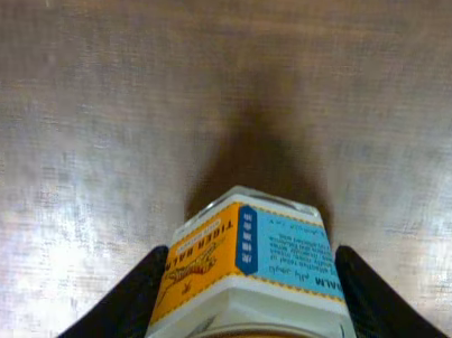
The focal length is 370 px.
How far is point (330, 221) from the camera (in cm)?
9.9
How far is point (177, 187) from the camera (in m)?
0.098
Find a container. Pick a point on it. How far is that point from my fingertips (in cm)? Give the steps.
Where the fingertips would meet: at (253, 266), depth: about 9.5 cm
Container: at (251, 283), depth: about 6.4 cm
Ahead = object depth - fingertip depth = 6.4 - 9.5 = -3.1 cm
Right of the fingertips: about 0.0 cm
Down from the fingertips: about -0.8 cm
Total distance = sqrt(ahead^2 + right^2 + down^2) = sqrt((-3.1)^2 + 0.0^2 + (-0.8)^2) = 3.2 cm
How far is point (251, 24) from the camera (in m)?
0.080
